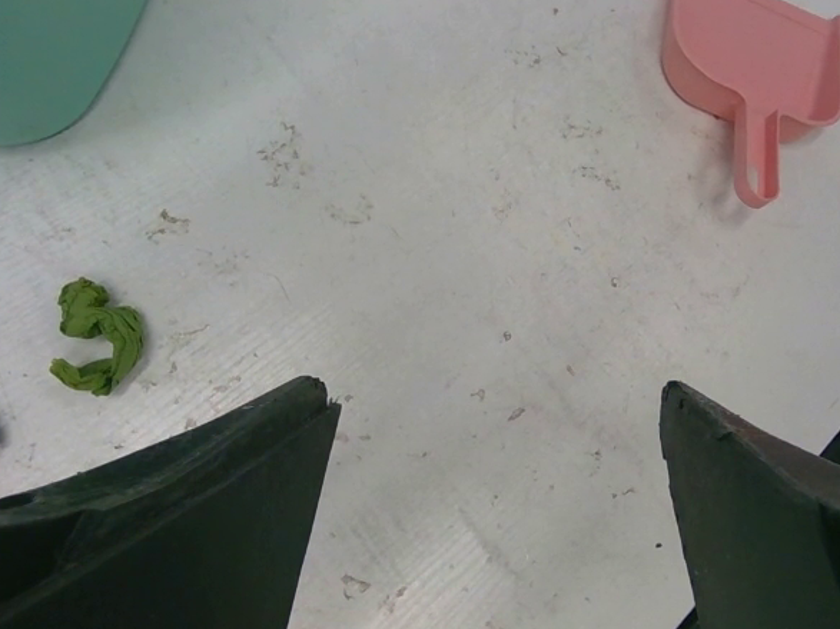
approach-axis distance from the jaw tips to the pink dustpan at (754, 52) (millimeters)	355
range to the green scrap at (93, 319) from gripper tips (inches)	8.8
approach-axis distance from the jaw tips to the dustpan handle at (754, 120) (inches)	10.8
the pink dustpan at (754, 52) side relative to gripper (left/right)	right
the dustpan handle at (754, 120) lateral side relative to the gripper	right
